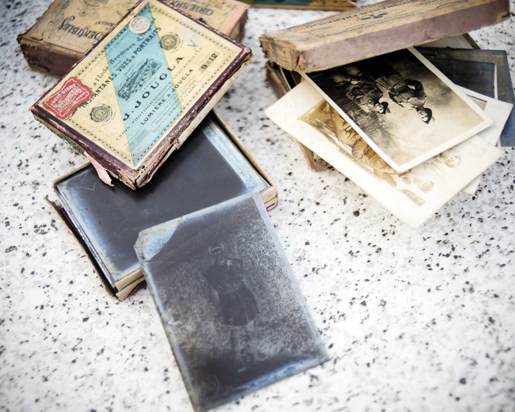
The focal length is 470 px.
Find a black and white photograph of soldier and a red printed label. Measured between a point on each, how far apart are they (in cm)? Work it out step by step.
Black and white photograph of soldier: at (401, 106), depth ≈ 35.4 cm
Red printed label: at (67, 98), depth ≈ 35.5 cm
Gap across the image ≈ 24.9 cm
Depth gap = 35.5 - 35.4 = 0.1 cm
Total distance = √(gap across the image² + depth gap²) = √(24.9² + 0.1²) = 24.9 cm
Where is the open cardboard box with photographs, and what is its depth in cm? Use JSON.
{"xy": [148, 206], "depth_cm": 34.4}
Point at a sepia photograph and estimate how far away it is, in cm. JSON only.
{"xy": [370, 166], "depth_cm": 34.1}
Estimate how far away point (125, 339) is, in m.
0.339
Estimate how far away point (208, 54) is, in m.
0.359
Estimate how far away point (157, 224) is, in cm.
34.0
